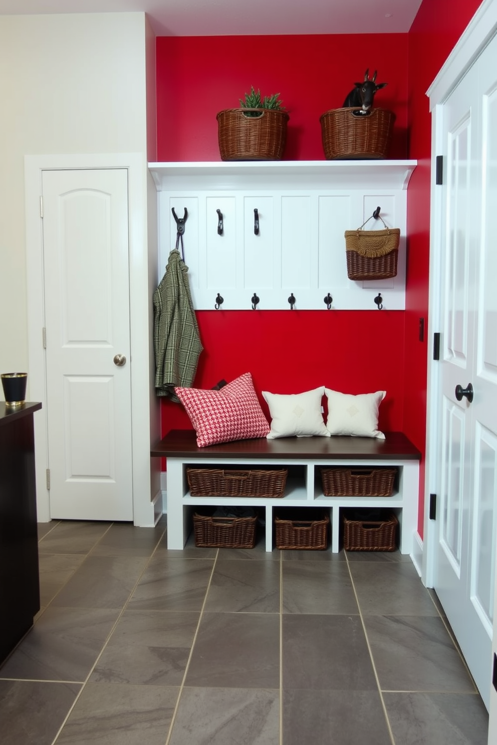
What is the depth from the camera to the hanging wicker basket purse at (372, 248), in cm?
315.2
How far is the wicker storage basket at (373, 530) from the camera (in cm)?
307.4
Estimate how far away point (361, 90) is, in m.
2.98
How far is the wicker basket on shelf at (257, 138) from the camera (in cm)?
312.5
